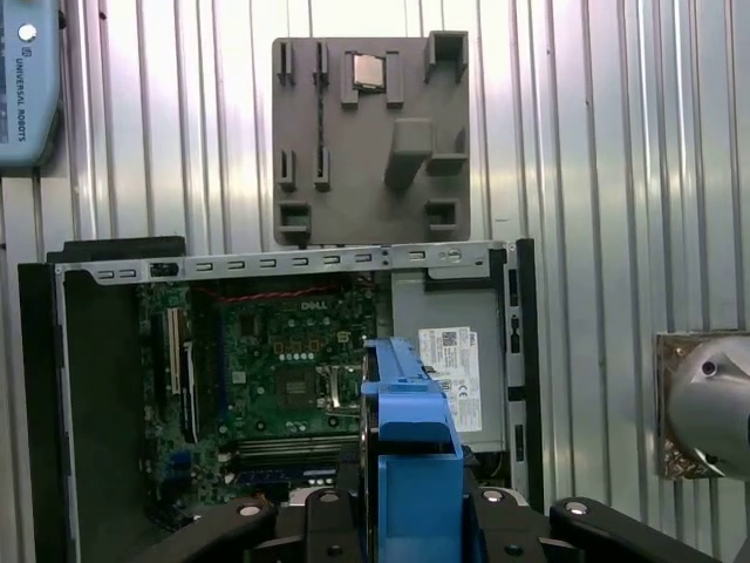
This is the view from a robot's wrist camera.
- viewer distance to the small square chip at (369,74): 481 mm.
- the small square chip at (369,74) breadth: 31 mm.
